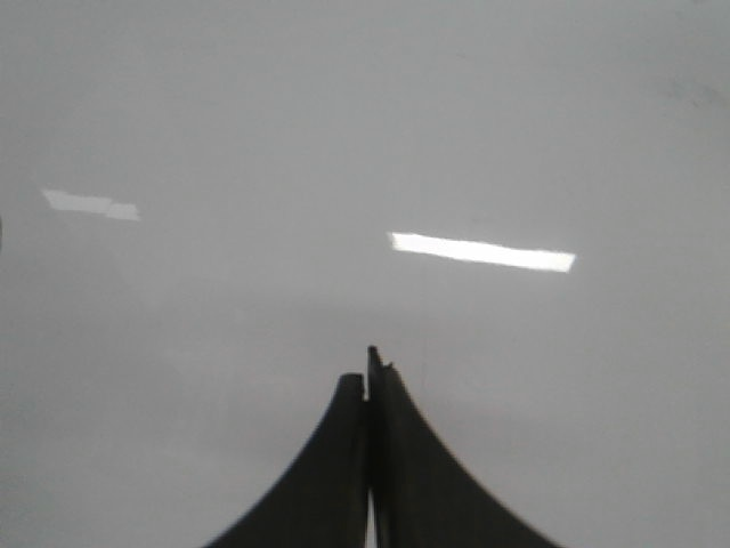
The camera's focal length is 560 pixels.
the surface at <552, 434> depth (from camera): 32cm
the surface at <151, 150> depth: 35cm
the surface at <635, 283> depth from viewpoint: 32cm
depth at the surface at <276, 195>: 34cm
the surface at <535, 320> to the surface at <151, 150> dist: 26cm
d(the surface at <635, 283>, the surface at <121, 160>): 32cm
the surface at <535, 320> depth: 32cm
